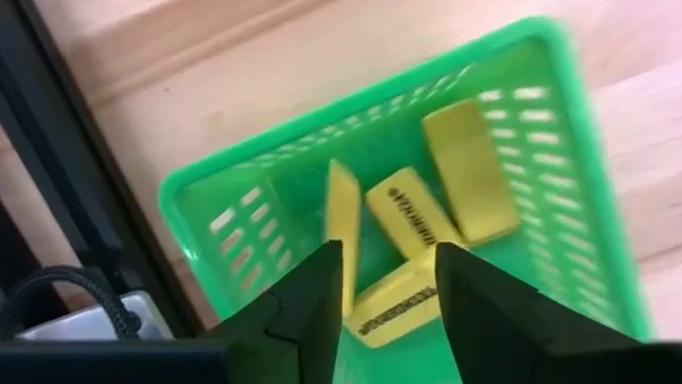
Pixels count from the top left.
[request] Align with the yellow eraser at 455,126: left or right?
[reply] Right, as far as I can tell.
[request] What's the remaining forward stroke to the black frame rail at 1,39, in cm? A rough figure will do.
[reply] It's 5 cm.
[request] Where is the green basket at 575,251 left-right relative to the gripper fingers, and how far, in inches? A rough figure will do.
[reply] Looks like 3 in to the right.
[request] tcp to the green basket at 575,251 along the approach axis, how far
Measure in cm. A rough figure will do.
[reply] Approximately 3 cm.
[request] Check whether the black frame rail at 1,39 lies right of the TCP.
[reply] no
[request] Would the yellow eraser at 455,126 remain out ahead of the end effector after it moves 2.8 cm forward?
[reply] yes
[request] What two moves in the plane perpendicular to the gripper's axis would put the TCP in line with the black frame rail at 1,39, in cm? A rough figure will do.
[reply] Move 13 cm to the left and 6 cm up.
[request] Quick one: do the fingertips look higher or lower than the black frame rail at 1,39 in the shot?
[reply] The fingertips are lower in the shot.
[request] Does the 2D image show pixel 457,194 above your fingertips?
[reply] Yes.
